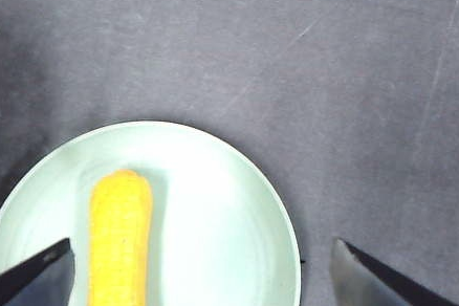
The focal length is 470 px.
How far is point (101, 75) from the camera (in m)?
0.367
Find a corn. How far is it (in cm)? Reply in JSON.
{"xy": [118, 280], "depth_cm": 28.1}
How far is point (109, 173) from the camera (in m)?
0.337
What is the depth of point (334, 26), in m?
0.382
